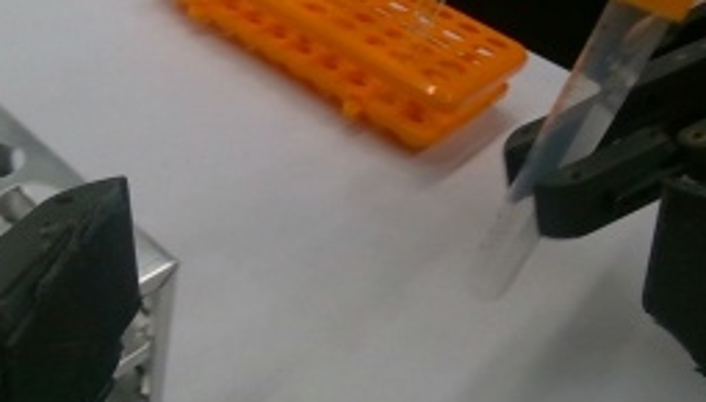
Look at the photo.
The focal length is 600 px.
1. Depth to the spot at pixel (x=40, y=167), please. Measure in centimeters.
Estimated at 17.0 cm.
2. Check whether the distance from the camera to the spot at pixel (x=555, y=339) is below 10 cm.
No
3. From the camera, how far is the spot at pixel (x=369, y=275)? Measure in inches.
11.0 in.
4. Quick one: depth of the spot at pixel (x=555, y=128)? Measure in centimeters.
Around 17.2 cm.
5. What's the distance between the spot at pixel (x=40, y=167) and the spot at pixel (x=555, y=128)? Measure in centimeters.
Estimated: 14.8 cm.
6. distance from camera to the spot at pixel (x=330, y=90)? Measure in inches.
14.7 in, roughly.
